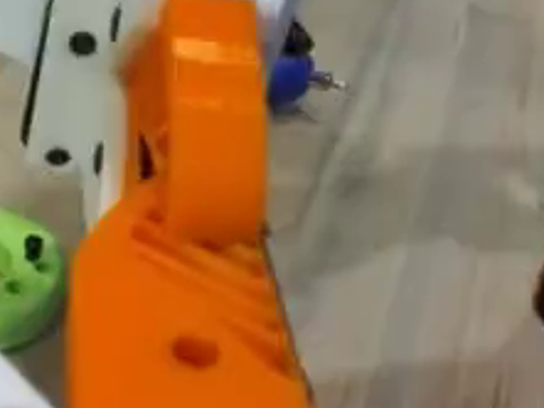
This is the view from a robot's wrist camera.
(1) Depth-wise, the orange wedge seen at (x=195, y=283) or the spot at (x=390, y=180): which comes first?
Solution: Closer: the orange wedge seen at (x=195, y=283)
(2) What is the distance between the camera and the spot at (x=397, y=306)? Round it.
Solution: 0.45 metres or so.
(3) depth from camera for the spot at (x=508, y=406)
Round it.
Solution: Around 0.41 metres.
